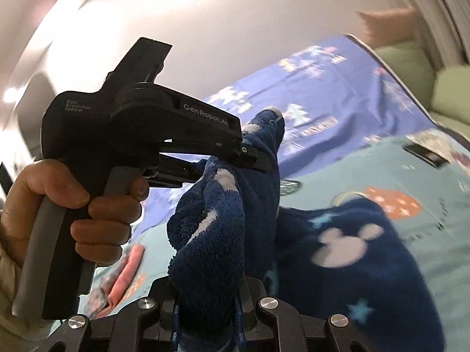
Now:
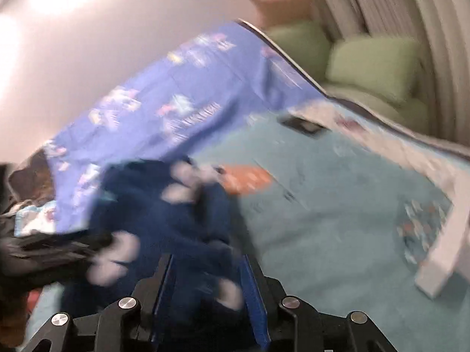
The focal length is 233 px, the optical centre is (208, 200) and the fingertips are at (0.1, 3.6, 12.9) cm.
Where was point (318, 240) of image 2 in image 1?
[468, 272]
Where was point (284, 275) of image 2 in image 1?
[448, 304]
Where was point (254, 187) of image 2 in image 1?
[407, 212]
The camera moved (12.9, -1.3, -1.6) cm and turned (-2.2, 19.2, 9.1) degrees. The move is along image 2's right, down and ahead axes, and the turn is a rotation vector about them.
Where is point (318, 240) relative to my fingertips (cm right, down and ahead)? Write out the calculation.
In image 1: (468, 272)
Lens distortion: too large to triangulate
Depth by eye ≈ 23.1 cm
Right of the camera ≈ 12.0 cm
Down from the camera ≈ 4.4 cm
Offset = (right, down, depth) - fingertips = (12.0, 4.4, 23.1) - (0.1, 3.6, 12.9) = (11.9, 0.8, 10.2) cm
Between the fingers? no
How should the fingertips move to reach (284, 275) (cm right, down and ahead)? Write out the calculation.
In image 1: (448, 304)
Lens distortion: too large to triangulate
Depth by eye ≈ 21.1 cm
Right of the camera ≈ 7.5 cm
Down from the camera ≈ 7.4 cm
Offset = (right, down, depth) - fingertips = (7.5, 7.4, 21.1) - (0.1, 3.6, 12.9) = (7.4, 3.8, 8.2) cm
Between the fingers? no
